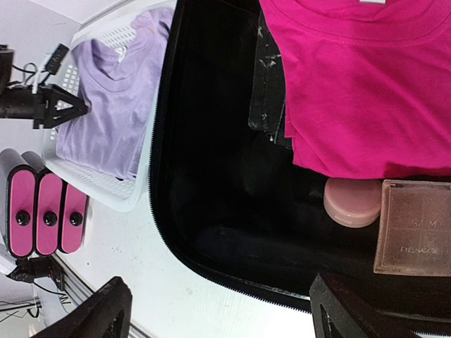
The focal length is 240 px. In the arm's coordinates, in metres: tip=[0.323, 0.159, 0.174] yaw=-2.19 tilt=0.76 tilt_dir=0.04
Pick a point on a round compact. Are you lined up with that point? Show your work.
Round compact: pixel (353, 201)
Where the gripper would land, going straight down: (288, 245)
Gap right in the picture ≈ 0.052 m
Gap up in the picture ≈ 0.035 m
Picture right, in the arm's axes = (cos(yaw), sin(yaw)) = (cos(-2.19), sin(-2.19)) = (-0.580, -0.814)
Picture up, in the arm's axes = (-sin(yaw), cos(yaw)) = (0.814, -0.580)
Move = gap right · picture right + gap up · picture up = 0.052 · (-0.580, -0.814) + 0.035 · (0.814, -0.580) = (-0.002, -0.063) m
New position = tip + move = (0.323, 0.159) + (-0.002, -0.063) = (0.321, 0.096) m
Distance to move = √((-0.002)² + (-0.063)²) = 0.063 m
Lined up (within 0.02 m)? 0.063 ≥ 0.02, so no
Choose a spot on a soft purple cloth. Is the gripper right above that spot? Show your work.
Soft purple cloth: pixel (102, 141)
Where the gripper would land, going straight down: (288, 245)
Gap right in the picture ≈ -0.282 m
Gap up in the picture ≈ 0.129 m
Picture right, in the arm's axes = (cos(yaw), sin(yaw)) = (cos(-2.19), sin(-2.19)) = (-0.580, -0.814)
Picture up, in the arm's axes = (-sin(yaw), cos(yaw)) = (0.814, -0.580)
Move = gap right · picture right + gap up · picture up = -0.282 · (-0.580, -0.814) + 0.129 · (0.814, -0.580) = (0.269, 0.155) m
New position = tip + move = (0.323, 0.159) + (0.269, 0.155) = (0.592, 0.314) m
Distance to move = √(0.269² + 0.155²) = 0.310 m
Lined up (within 0.02 m)? 0.310 ≥ 0.02, so no
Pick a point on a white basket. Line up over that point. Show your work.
White basket: pixel (111, 28)
Where the gripper would land, going straight down: (288, 245)
Gap right in the picture ≈ -0.243 m
Gap up in the picture ≈ 0.305 m
Picture right, in the arm's axes = (cos(yaw), sin(yaw)) = (cos(-2.19), sin(-2.19)) = (-0.580, -0.814)
Picture up, in the arm's axes = (-sin(yaw), cos(yaw)) = (0.814, -0.580)
Move = gap right · picture right + gap up · picture up = -0.243 · (-0.580, -0.814) + 0.305 · (0.814, -0.580) = (0.389, 0.021) m
New position = tip + move = (0.323, 0.159) + (0.389, 0.021) = (0.712, 0.180) m
Distance to move = √(0.389² + 0.021²) = 0.390 m
Lined up before moving (within 0.02 m)? 0.390 ≥ 0.02, so no
